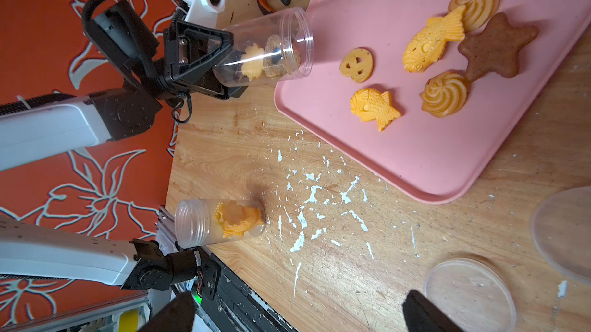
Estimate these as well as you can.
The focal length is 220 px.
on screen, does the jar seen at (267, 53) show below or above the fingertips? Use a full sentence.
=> The jar seen at (267, 53) appears above the fingertips in the 2D image.
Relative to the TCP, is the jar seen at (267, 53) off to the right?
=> no
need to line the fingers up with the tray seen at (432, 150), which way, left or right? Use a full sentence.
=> To bring the tool in line with the tray seen at (432, 150), nudge it right.
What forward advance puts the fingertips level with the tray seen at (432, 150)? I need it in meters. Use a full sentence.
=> To be level with the tray seen at (432, 150), the gripper must still advance 0.151 m.
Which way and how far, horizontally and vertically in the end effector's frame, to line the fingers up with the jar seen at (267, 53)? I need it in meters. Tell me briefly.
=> Go 0.042 m left and 0.096 m up.
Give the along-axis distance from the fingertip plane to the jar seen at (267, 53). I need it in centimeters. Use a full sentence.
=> The axial distance from the jaws to the jar seen at (267, 53) is 24.0 cm.
